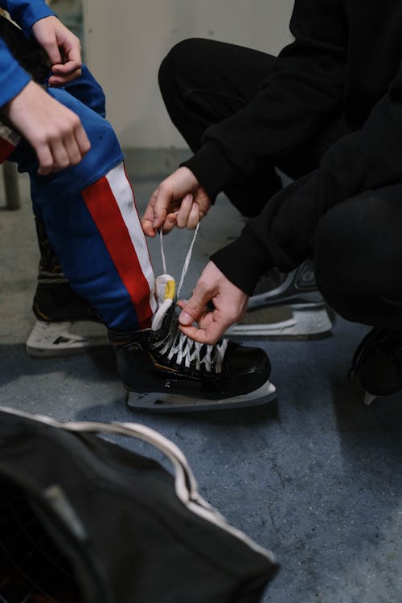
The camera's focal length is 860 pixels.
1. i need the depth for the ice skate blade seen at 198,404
141.9 centimeters.
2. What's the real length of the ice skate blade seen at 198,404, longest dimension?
24.0 centimeters.
